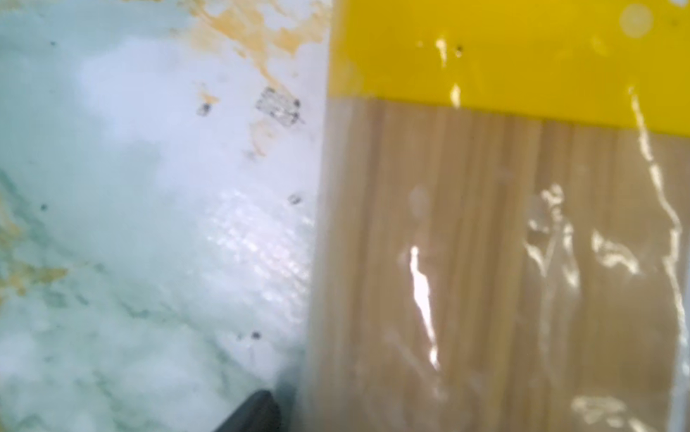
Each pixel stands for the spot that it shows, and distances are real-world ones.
Quick check: how far is the point at (x=457, y=295) from the point at (x=475, y=195)?
Approximately 1.3 centimeters
Need to know the nearer one: the point at (x=457, y=295) or the point at (x=130, y=285).
The point at (x=457, y=295)
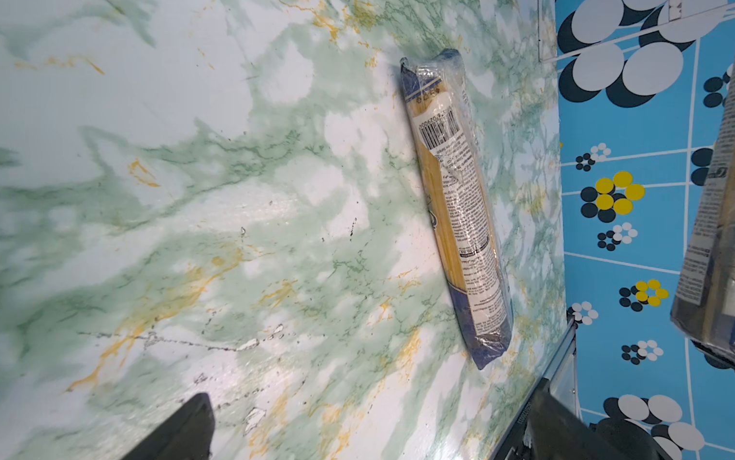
Quick check: how far is the point at (x=59, y=291) from the point at (x=103, y=22)?
Approximately 9.2 centimeters
